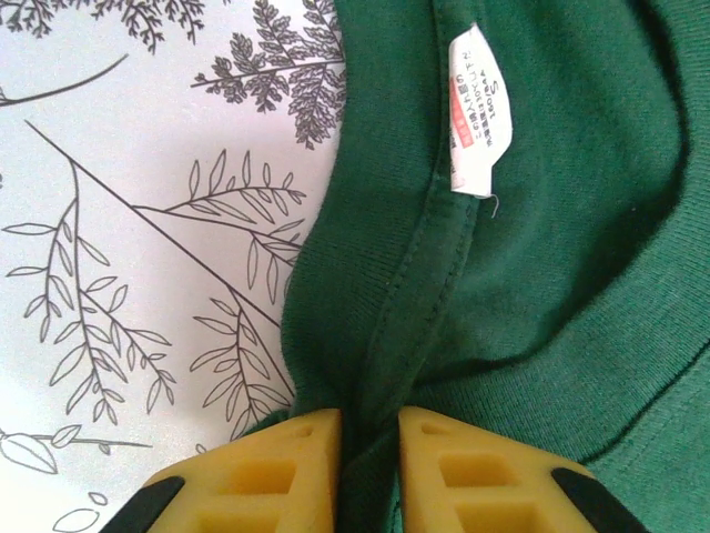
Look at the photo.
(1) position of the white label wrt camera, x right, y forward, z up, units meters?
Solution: (0.023, 0.085, 0.031)
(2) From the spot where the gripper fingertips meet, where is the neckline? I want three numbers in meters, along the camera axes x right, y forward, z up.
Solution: (0.003, -0.007, 0.021)
